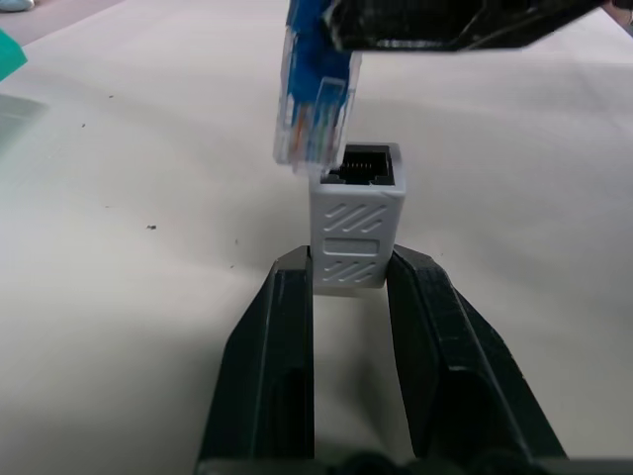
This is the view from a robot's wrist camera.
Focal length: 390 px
1. Say how far the point at column 374, row 333 is from the point at column 294, row 334.
1) 38 mm 2) 19 mm
1
2. Say how far the plug at column 314, row 100 is from the point at column 85, row 361.
1) 82 mm 2) 46 mm
1
3. Say how far the coupler at column 354, row 229 is from the point at column 123, row 333.
1) 64 mm 2) 15 mm 3) 31 mm
1
4. Say how far the point at column 323, row 63 is from the point at column 114, row 363.
1) 82 mm 2) 39 mm 3) 172 mm 4) 361 mm
1
5. How far away does the point at column 85, row 361 sit from the point where this was shot?
1) 66 mm 2) 94 mm 3) 47 mm 4) 133 mm
2
6. Which has the larger depth value, the coupler at column 354, row 229 or the plug at column 314, row 100?
1) the plug 2) the coupler
2
7. Answer this for the image: the point at column 374, row 333 closer to the camera than the point at column 294, row 334?
1) Yes 2) No
2
8. How far is the point at column 123, row 333 from where the picture was taken?
1) 99 mm 2) 170 mm 3) 58 mm 4) 34 mm
1
